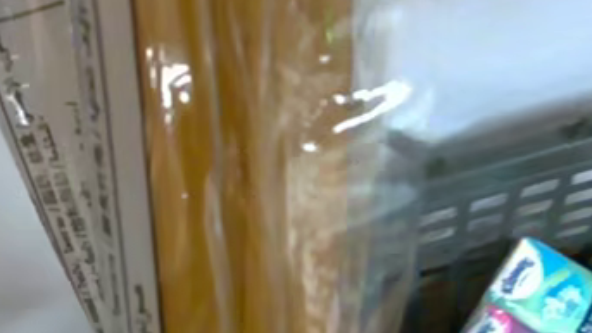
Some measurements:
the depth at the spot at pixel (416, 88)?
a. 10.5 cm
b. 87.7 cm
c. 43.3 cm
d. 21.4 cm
c
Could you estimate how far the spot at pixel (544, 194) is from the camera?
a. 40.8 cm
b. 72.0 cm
a
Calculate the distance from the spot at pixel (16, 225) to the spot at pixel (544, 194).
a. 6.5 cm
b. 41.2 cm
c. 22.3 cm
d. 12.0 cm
b
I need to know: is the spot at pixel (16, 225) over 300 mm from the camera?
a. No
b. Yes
b
